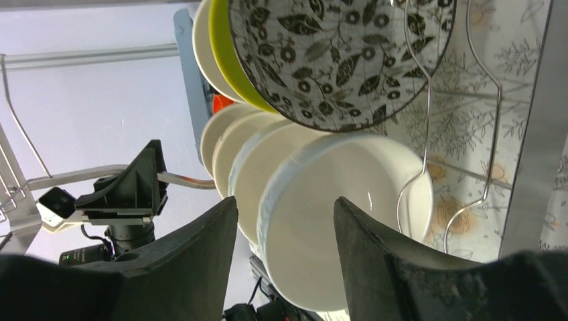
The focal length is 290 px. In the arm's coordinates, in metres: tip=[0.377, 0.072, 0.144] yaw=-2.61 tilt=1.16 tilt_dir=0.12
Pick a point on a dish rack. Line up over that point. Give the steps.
Dish rack: pixel (545, 133)
Going straight down, the gripper lands at: (412, 163)
Gap right in the picture ≈ 0.040 m
Gap up in the picture ≈ 0.026 m
Picture right, in the arm's axes = (cos(yaw), sin(yaw)) = (cos(-2.61), sin(-2.61)) = (-0.862, -0.507)
Picture up, in the arm's axes = (-sin(yaw), cos(yaw)) = (0.507, -0.862)
Move = gap right · picture right + gap up · picture up = 0.040 · (-0.862, -0.507) + 0.026 · (0.507, -0.862) = (-0.021, -0.043) m
Target = tip + move = (0.377, 0.072) + (-0.021, -0.043) = (0.356, 0.029) m
Distance to move = √((-0.021)² + (-0.043)²) = 0.048 m
Lined up to begin with (within 0.02 m)? 0.048 ≥ 0.02, so no
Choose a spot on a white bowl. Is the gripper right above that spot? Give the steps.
White bowl: pixel (358, 166)
Going straight down, the gripper lands at: (412, 163)
Gap right in the picture ≈ -0.013 m
Gap up in the picture ≈ 0.000 m
Picture right, in the arm's axes = (cos(yaw), sin(yaw)) = (cos(-2.61), sin(-2.61)) = (-0.862, -0.507)
Picture up, in the arm's axes = (-sin(yaw), cos(yaw)) = (0.507, -0.862)
Move = gap right · picture right + gap up · picture up = -0.013 · (-0.862, -0.507) + 0.000 · (0.507, -0.862) = (0.011, 0.007) m
Target = tip + move = (0.377, 0.072) + (0.011, 0.007) = (0.388, 0.079) m
Distance to move = √(0.011² + 0.007²) = 0.013 m
Lined up (within 0.02 m)? 0.013 < 0.02, so yes
